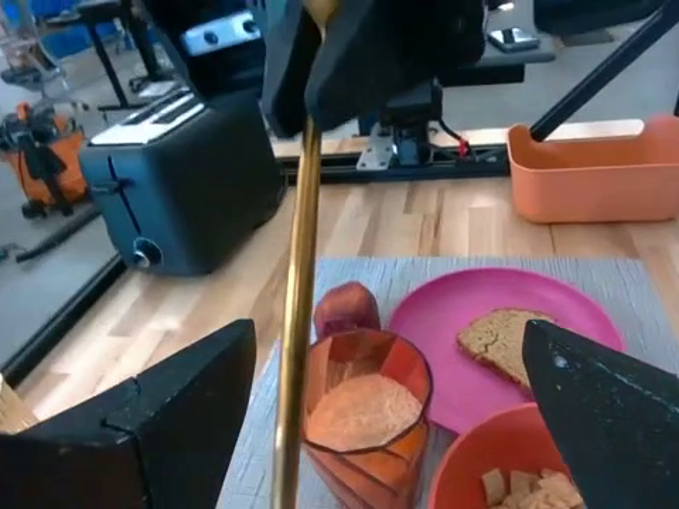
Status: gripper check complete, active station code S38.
Question: 3 inches forward along the gripper axis — would that still leave it short of the orange-tinted cup at 360,410? (Y/N)
Answer: Y.

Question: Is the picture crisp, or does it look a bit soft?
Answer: A bit soft and blurry

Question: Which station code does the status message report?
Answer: Station code S38

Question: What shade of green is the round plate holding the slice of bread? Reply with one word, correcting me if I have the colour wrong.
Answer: Pink

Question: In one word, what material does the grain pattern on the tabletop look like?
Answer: Wood

